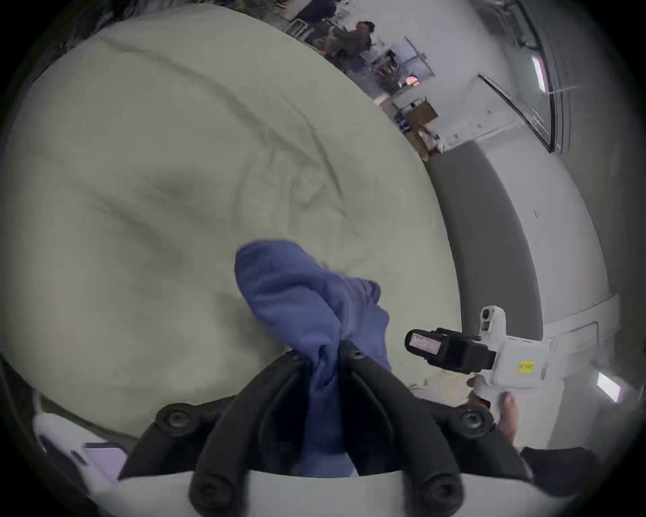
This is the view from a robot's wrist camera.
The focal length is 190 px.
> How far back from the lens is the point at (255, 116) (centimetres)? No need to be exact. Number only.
26
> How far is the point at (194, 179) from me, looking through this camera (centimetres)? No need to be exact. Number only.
17
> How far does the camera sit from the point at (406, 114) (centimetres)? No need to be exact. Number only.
394
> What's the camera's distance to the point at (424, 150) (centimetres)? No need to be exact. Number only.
379
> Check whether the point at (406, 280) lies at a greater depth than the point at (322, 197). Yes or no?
yes
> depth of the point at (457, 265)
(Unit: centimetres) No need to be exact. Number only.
99
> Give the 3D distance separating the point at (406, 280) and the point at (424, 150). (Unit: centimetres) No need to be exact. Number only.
484
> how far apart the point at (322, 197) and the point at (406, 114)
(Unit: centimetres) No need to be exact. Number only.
577
